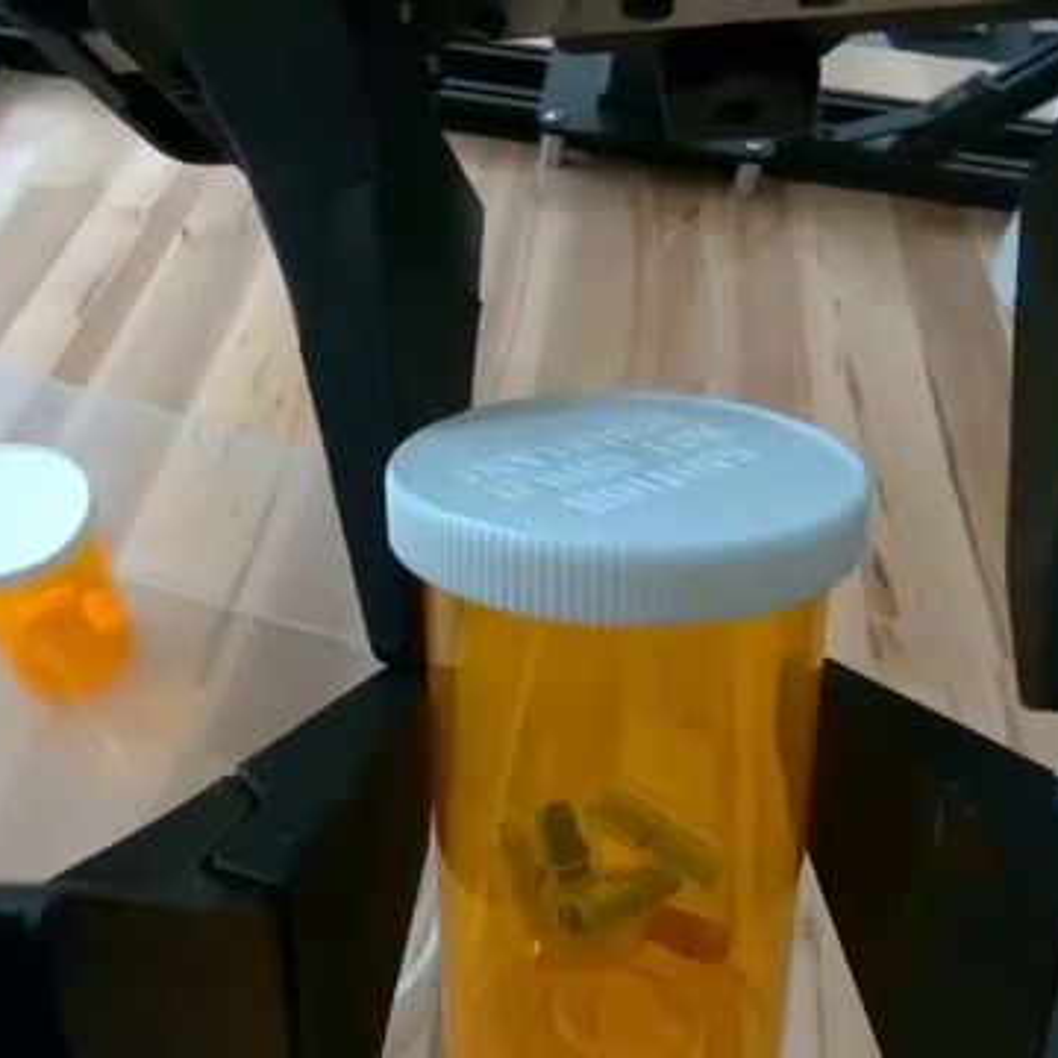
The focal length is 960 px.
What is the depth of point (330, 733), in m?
0.084
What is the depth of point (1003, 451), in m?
0.397
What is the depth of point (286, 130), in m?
0.091
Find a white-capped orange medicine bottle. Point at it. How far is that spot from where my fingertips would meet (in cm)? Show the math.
Where the fingertips would meet: pixel (629, 703), depth ≈ 11.0 cm
White-capped orange medicine bottle: pixel (630, 530), depth ≈ 7.5 cm
Forward = object depth - fingertip depth = 7.5 - 11.0 = -3.5 cm
Right of the fingertips ≈ -0.3 cm
Down from the fingertips ≈ -2.0 cm
Total distance = √(forward² + right² + down²) = √((-3.5)² + (-0.3)² + (-2.0)²) = 4.0 cm
